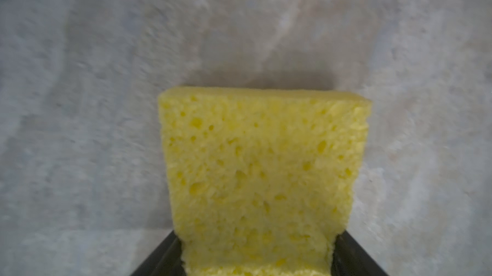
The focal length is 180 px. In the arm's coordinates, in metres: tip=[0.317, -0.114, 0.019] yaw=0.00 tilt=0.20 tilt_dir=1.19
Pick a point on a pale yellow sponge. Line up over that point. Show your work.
Pale yellow sponge: at (263, 152)
Where the gripper would land: (257, 230)
Error right in the picture ≈ 0.002 m
Error up in the picture ≈ 0.047 m
Picture right, in the arm's axes = (cos(yaw), sin(yaw)) = (cos(0.00), sin(0.00)) = (1.000, 0.000)
Picture up, in the arm's axes = (-sin(yaw), cos(yaw)) = (0.000, 1.000)
Move = error right * picture right + error up * picture up = 0.002 * (1.000, 0.000) + 0.047 * (0.000, 1.000) = (0.002, 0.047) m
Goal = tip + move = (0.317, -0.114) + (0.002, 0.047) = (0.319, -0.067) m
Distance to move = sqrt(0.002^2 + 0.047^2) = 0.047 m
Already lined up (within 0.02 m)? 0.047 >= 0.02, so no
